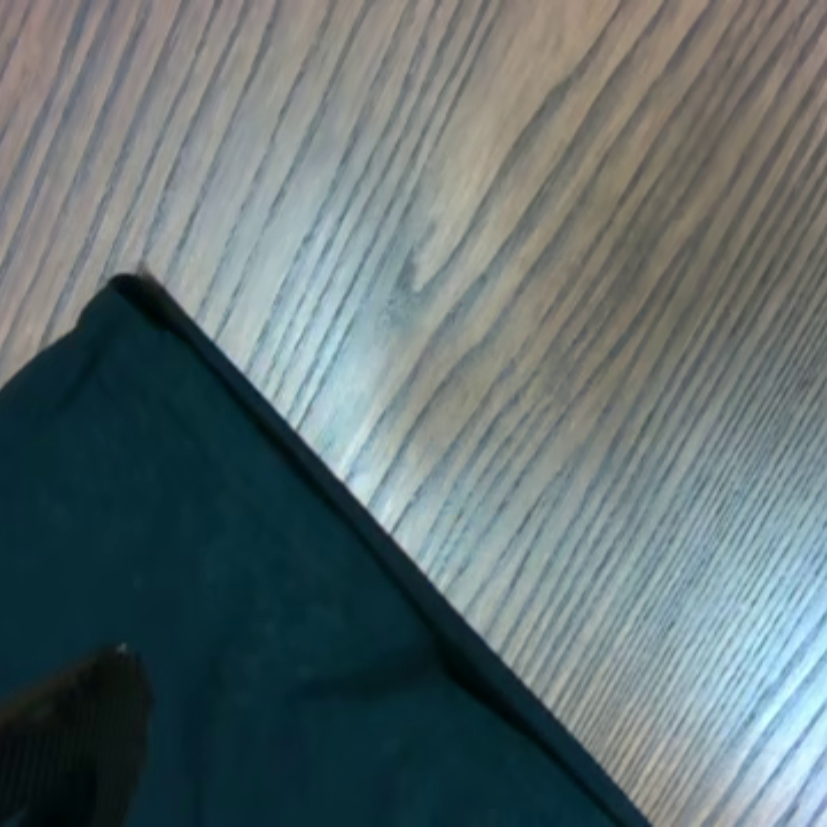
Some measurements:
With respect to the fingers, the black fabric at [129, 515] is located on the left.
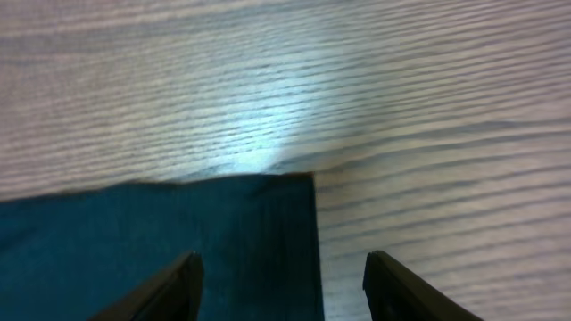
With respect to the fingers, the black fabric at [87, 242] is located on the left.
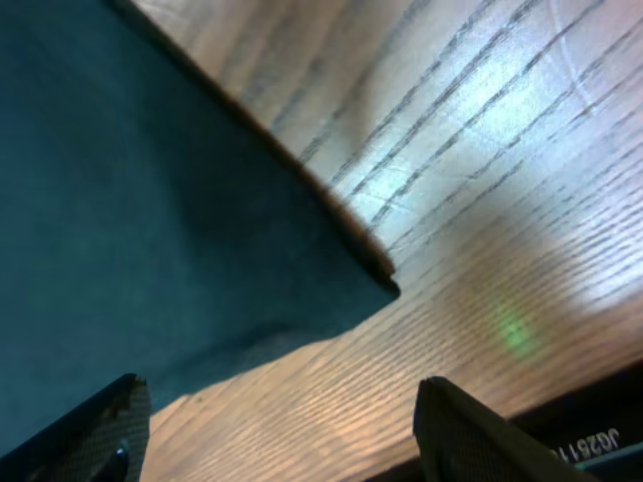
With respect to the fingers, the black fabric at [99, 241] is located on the left.
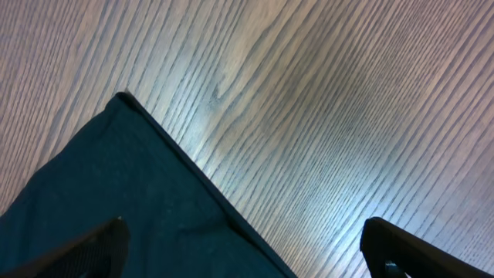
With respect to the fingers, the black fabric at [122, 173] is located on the left.
